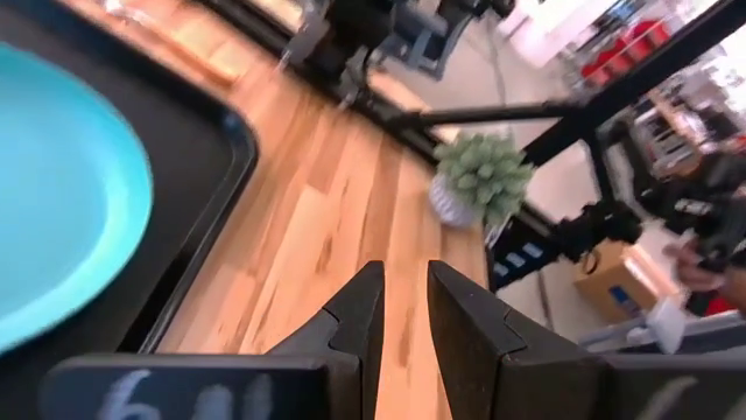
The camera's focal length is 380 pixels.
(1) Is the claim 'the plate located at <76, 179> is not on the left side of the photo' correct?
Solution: no
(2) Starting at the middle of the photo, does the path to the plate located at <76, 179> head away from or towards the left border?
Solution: towards
